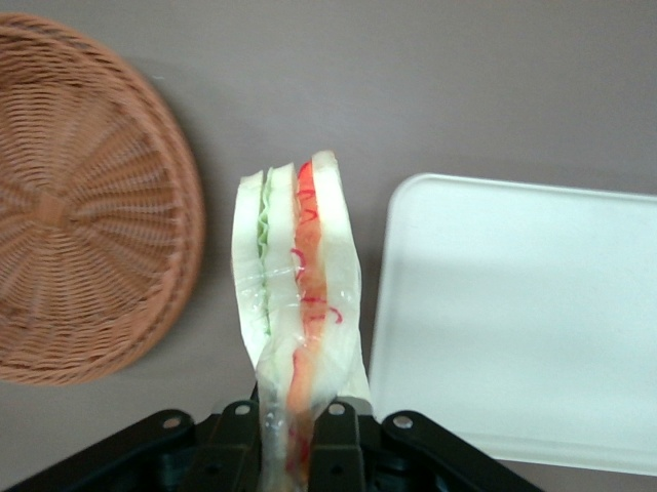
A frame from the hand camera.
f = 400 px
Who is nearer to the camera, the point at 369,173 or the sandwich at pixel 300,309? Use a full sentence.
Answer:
Comparing the point at 369,173 and the sandwich at pixel 300,309, the smaller distance from the camera belongs to the sandwich at pixel 300,309.
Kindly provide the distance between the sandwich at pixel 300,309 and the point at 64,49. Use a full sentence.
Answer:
Between the sandwich at pixel 300,309 and the point at 64,49, the distance is 28.6cm.
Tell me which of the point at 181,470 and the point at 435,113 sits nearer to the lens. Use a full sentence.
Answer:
Comparing how far the point at 181,470 and the point at 435,113 are from the camera, the nearer is the point at 181,470.
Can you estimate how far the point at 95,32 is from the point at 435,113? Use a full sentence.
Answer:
Taking depth into account, the point at 435,113 and the point at 95,32 are 30.0cm apart.
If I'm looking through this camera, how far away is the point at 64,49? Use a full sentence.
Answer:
The picture puts the point at 64,49 at a depth of 28.8cm.
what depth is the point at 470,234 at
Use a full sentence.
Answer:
Looking through the camera, the point at 470,234 is about 35.9cm away.
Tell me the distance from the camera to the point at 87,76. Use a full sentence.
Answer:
By my estimate, the point at 87,76 is 31.4cm from the camera.
